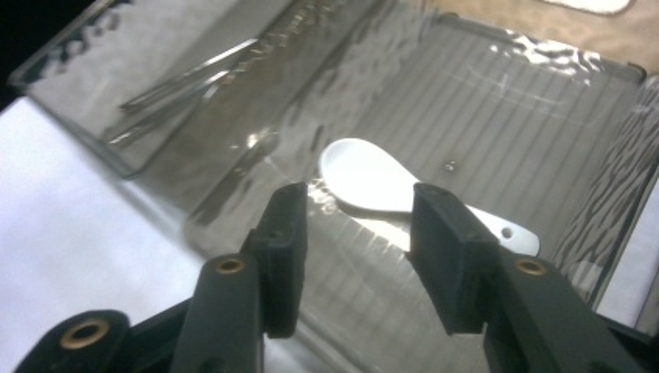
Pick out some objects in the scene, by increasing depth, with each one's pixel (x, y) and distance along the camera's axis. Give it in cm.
1. white plastic spoon: [359, 173], 21.2 cm
2. clear plastic tray: [521, 128], 22.4 cm
3. clear plastic tray: [117, 50], 27.8 cm

